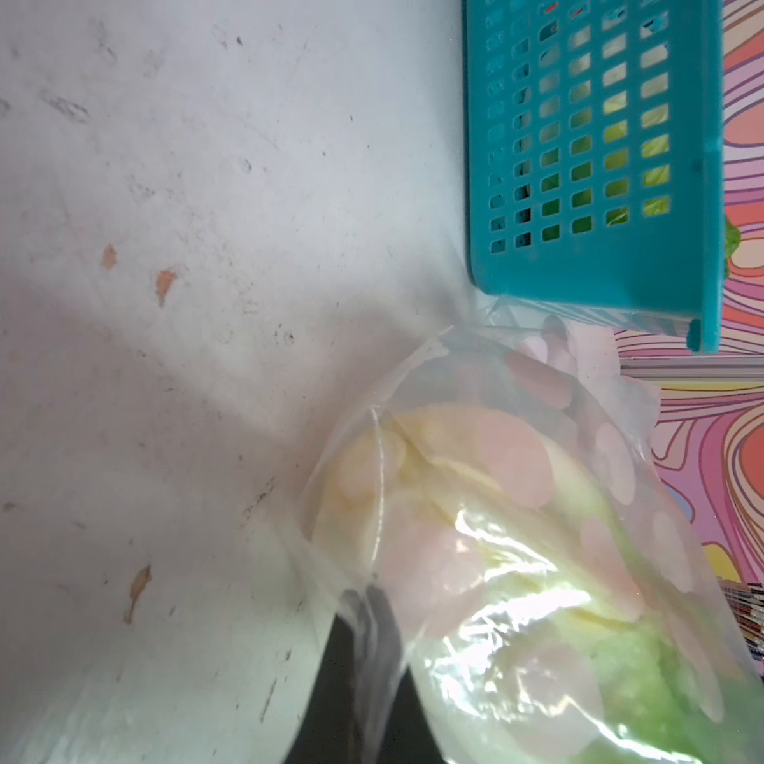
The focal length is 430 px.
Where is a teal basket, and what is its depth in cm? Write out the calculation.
Position in the image: (594, 131)
Edge pixels: (469, 177), (722, 173)
Apparent size = sqrt((722 - 469)^2 + (177 - 173)^2) = 253 px
True size ≈ 10.7 cm
Depth = focal length * true size / apparent size = 430 * 10.7 / 253 = 18.2 cm
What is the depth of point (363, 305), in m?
0.16
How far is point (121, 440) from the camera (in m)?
0.09
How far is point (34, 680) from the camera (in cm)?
7.8
